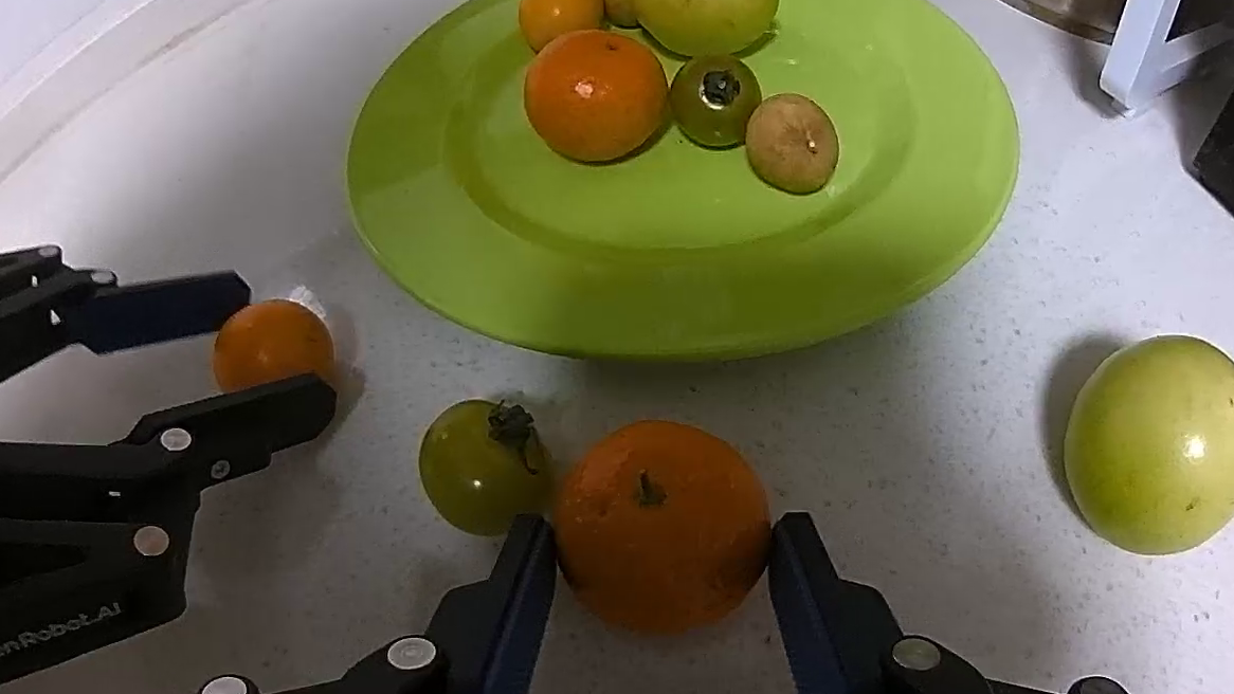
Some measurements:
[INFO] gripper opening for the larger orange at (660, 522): 0.04 m
